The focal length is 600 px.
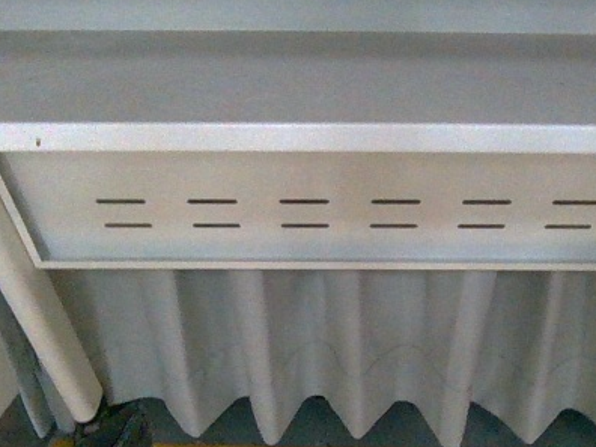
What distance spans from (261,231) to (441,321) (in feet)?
0.900

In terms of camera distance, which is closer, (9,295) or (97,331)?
(9,295)

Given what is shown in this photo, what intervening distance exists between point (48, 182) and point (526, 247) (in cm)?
44.2

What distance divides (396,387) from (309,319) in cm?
15.6

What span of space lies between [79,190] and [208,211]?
11.5 centimetres

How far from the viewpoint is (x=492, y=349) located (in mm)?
744

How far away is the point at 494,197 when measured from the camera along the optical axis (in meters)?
0.539

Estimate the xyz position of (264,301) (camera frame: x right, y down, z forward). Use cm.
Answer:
(-3.7, 8.7, 66.7)

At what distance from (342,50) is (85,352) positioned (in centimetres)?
48.3

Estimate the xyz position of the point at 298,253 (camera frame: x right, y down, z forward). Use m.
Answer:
(0.001, 0.029, 0.576)

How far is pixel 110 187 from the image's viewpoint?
0.544 metres

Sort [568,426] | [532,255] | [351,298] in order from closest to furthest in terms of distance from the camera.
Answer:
[532,255], [351,298], [568,426]

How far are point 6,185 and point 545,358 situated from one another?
0.614m

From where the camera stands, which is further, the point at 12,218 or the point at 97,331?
the point at 97,331

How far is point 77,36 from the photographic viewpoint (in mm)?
574

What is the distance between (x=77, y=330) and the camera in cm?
73.0

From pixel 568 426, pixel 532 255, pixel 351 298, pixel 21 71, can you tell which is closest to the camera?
pixel 21 71

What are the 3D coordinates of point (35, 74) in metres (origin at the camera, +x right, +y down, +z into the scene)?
(-0.201, -0.113, 0.482)

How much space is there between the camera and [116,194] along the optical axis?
549 mm

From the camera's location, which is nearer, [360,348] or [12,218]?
[12,218]

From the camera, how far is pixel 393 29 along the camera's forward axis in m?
0.557

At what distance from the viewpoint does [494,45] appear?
54.1 centimetres

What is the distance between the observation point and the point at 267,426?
75.7cm
